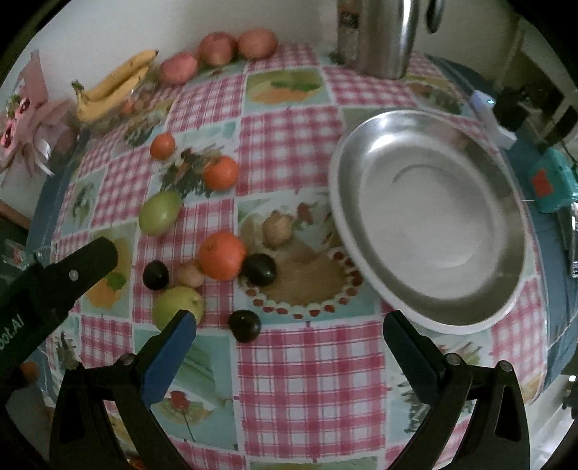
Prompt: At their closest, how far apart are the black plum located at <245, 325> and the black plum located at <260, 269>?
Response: about 0.02 m

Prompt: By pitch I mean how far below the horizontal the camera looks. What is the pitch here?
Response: about 70°

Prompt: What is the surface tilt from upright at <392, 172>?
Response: about 87°

